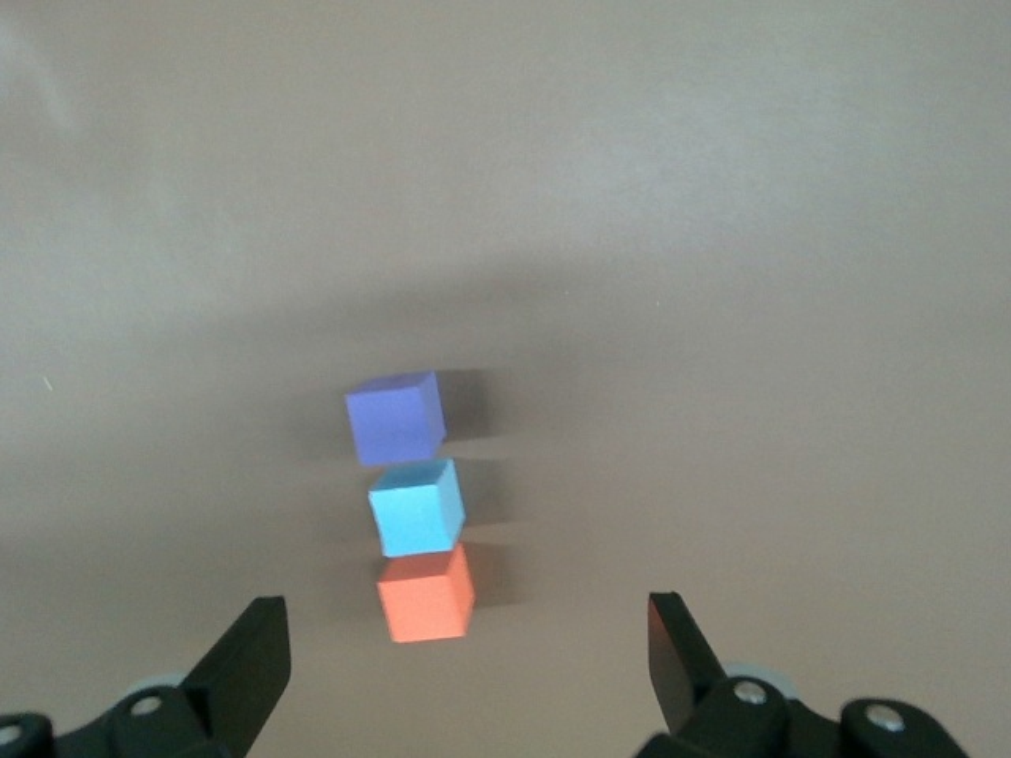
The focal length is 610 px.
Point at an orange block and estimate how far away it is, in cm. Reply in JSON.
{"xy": [427, 591], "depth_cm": 52.5}
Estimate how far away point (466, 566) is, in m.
0.582
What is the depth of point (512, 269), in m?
0.510
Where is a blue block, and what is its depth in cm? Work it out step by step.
Pixel: (416, 498)
Edges: (374, 517), (461, 501)
Size in the image = √((461 − 374)² + (517 − 501)²) = 88 px
Physical size ≈ 7.9 cm
Depth = focal length × physical size ÷ size in the image = 610 × 7.9 ÷ 88 = 54.8 cm
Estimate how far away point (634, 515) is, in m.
0.555
